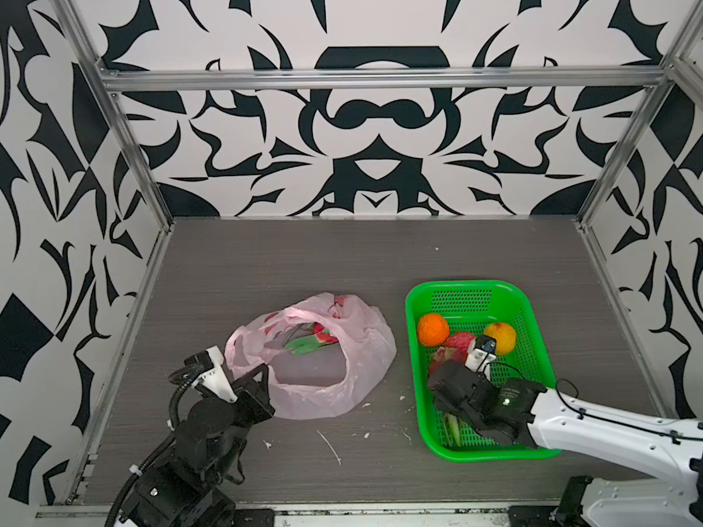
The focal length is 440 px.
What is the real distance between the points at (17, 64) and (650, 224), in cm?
130.2
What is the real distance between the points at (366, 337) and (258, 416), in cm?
26.8
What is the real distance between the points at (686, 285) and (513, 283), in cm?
34.0
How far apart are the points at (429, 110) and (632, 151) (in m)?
0.516
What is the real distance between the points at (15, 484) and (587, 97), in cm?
134.9
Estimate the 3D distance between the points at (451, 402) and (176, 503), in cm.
38.9
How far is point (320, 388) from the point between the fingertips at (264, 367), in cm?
10.5
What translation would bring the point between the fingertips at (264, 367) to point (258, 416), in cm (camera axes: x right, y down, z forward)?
0.9, 5.6, -8.8
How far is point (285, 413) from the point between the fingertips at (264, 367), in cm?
12.6
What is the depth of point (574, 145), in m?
1.125
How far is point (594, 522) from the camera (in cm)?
62.4
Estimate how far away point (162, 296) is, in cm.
112.3
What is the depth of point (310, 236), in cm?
128.0
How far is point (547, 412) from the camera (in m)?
0.559
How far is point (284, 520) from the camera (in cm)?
77.1
